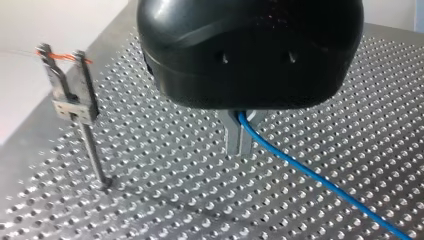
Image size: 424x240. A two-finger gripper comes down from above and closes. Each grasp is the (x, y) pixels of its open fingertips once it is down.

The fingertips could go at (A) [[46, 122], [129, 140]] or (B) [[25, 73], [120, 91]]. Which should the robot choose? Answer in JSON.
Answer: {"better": "B", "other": "misses"}

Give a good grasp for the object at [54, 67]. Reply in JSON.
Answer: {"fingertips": [[35, 76], [106, 91]]}

